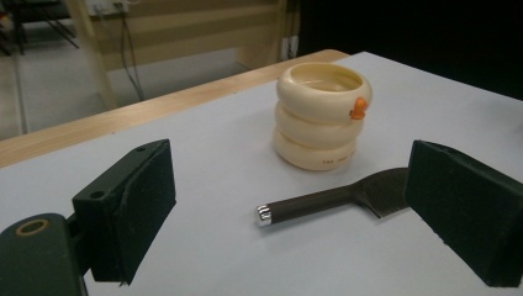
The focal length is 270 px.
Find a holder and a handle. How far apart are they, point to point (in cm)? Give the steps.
Holder: at (321, 117), depth ≈ 26.3 cm
Handle: at (305, 205), depth ≈ 24.9 cm
Difference across the image ≈ 8.5 cm
Depth difference = 26.3 - 24.9 = 1.4 cm
Straight-line distance = √(difference across the image² + depth difference²) = √(8.5² + 1.4²) = 8.6 cm
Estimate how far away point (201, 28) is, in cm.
148.9
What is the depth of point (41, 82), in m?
1.975
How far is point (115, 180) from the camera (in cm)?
7.0
